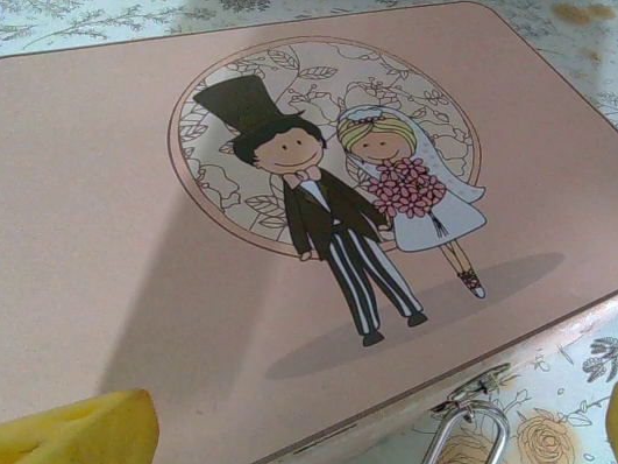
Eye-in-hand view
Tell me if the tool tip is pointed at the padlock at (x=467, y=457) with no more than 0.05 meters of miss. no
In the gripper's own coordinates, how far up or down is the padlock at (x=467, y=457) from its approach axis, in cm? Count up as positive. -9.7
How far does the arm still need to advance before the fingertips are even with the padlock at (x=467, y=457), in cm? 6.6
